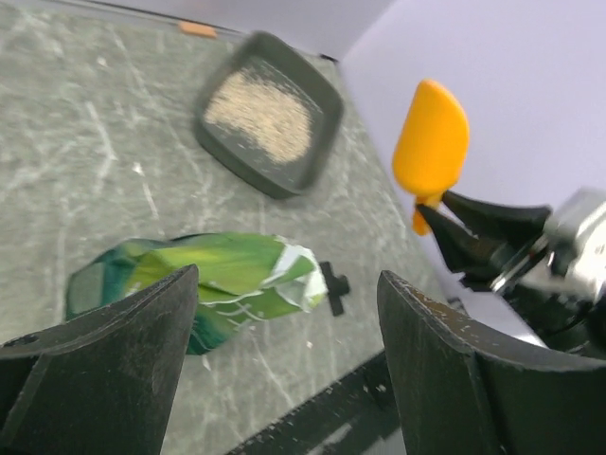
the litter box depth value:
0.80 metres
true width of the scoop:
0.05 metres
3D distance between the litter box at pixel (263, 56) and the green bag at pixel (258, 277):
0.68 metres
